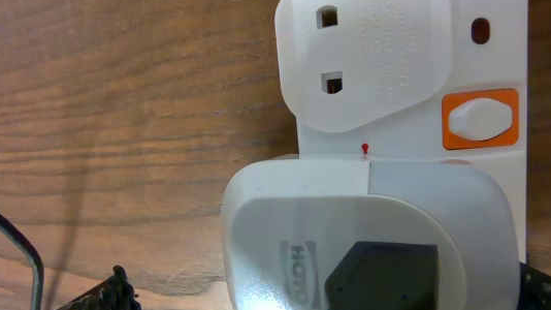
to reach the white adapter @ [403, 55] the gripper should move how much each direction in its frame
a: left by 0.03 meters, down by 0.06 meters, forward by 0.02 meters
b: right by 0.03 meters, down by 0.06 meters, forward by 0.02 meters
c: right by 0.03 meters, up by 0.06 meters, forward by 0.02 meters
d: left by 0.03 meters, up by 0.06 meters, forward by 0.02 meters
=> c
